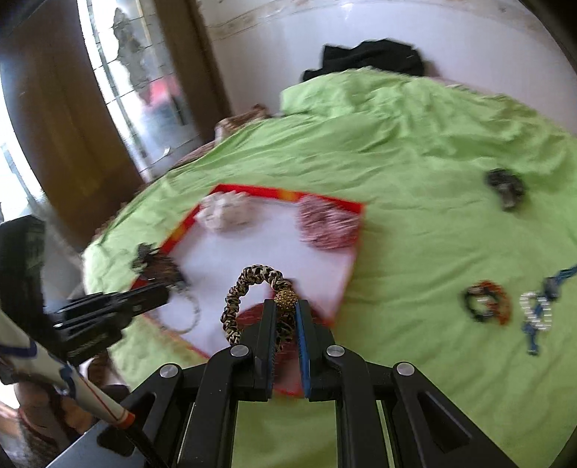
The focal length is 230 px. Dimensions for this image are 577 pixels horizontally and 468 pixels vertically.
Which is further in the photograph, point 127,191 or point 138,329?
point 127,191

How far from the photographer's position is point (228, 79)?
3.253 feet

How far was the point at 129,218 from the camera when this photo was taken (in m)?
0.457

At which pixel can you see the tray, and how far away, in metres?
(274, 238), 0.322 metres

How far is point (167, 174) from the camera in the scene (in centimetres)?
53.9

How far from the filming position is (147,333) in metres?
0.233

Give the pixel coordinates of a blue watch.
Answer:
(543, 306)

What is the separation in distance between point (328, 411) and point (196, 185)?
479mm

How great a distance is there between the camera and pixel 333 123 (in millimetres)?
495

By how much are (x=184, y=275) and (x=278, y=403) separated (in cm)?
21.2

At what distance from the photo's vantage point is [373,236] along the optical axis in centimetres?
30.4

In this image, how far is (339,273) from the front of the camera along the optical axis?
10.45 inches

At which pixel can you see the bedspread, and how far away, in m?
(417, 139), 0.440 m

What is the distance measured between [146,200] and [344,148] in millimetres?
490

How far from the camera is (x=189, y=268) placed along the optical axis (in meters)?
0.304

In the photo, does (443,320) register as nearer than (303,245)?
Yes

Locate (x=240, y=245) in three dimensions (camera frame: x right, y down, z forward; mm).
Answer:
(-68, 17, 321)

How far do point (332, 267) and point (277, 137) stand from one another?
0.407 m

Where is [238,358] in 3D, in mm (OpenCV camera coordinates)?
(-17, 44, 70)

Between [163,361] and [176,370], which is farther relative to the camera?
[163,361]
